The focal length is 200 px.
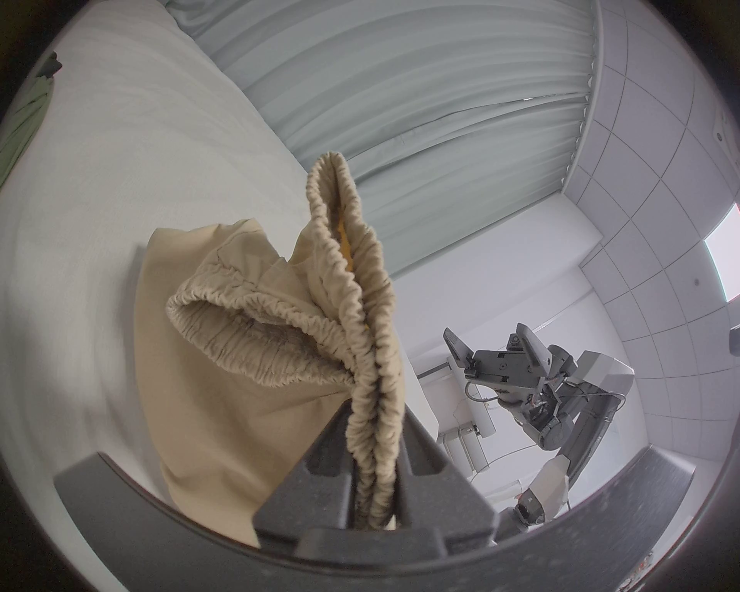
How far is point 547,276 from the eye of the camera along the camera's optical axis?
169.6 cm

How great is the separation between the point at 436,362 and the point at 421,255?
1.286 m

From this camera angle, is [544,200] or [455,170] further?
[544,200]

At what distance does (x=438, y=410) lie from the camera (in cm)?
224.9

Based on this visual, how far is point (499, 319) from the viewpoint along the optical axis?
2258 mm

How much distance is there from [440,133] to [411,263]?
4.262 ft

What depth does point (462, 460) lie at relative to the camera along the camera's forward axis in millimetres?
1713

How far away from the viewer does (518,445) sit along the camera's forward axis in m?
1.624

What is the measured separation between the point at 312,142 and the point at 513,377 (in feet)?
4.086

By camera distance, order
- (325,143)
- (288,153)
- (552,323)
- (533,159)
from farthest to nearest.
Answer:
(552,323), (533,159), (325,143), (288,153)

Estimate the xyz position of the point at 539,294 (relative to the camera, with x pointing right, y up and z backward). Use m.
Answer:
(2.258, 0.035, -2.160)

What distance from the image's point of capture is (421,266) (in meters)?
2.129

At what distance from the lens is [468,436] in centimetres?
179.2

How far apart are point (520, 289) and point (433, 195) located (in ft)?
4.464

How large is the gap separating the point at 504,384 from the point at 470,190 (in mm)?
1708

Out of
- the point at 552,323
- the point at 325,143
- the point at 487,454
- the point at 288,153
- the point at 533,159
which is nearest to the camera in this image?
the point at 288,153

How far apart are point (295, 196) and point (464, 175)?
1.323 m

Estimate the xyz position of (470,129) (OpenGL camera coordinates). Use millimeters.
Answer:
(639, 1058, -948)

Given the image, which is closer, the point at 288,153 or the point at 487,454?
the point at 288,153

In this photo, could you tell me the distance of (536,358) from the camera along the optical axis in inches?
6.32

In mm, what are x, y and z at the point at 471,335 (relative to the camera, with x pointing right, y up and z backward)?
(1269, -478, -2318)

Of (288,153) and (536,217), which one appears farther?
(536,217)

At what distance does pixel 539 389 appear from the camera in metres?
0.176
